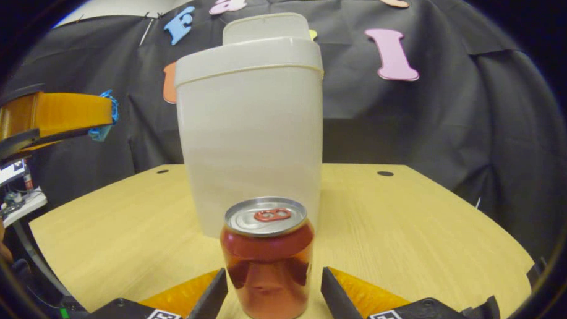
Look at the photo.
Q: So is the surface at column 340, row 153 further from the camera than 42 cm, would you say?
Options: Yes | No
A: Yes
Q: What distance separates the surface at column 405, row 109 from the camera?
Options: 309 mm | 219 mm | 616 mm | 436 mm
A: 616 mm
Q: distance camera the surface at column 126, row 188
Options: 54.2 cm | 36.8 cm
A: 54.2 cm
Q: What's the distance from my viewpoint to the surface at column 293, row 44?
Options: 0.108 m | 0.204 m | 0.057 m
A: 0.204 m
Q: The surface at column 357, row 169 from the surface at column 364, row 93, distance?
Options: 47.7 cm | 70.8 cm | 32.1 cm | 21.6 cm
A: 32.1 cm
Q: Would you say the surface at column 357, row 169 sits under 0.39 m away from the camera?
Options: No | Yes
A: No
